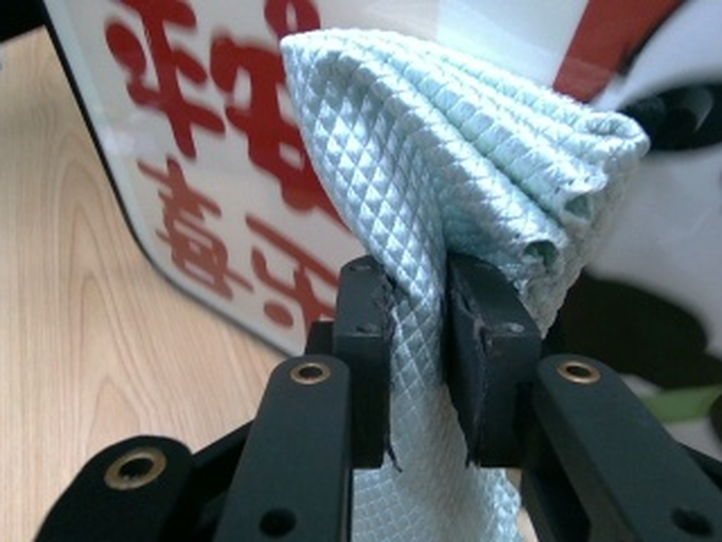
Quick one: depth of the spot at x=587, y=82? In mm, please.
Approximately 70 millimeters.
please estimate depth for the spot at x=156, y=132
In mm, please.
I'd estimate 154 millimeters.
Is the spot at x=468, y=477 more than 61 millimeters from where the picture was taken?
Yes.
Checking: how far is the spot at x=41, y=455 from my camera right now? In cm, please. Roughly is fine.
Roughly 19 centimeters from the viewpoint.
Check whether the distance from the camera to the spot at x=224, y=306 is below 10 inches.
Yes.
